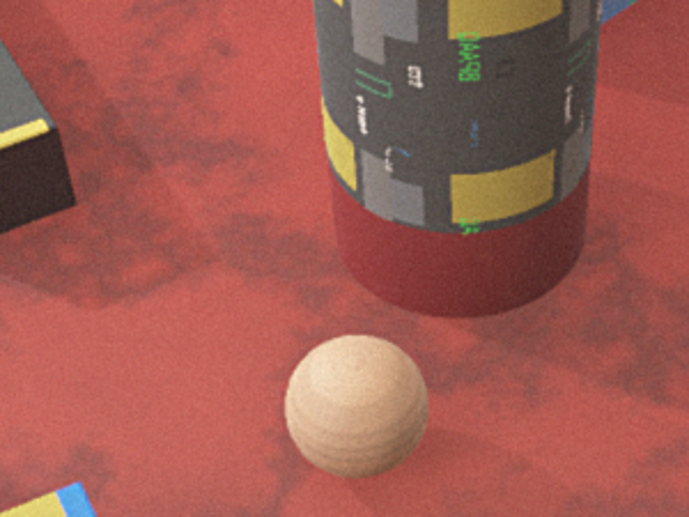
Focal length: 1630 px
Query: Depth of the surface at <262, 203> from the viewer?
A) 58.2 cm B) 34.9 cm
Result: A)
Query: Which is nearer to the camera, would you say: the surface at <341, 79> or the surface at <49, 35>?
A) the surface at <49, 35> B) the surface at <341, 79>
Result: B)
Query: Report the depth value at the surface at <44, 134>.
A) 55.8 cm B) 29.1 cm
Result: A)
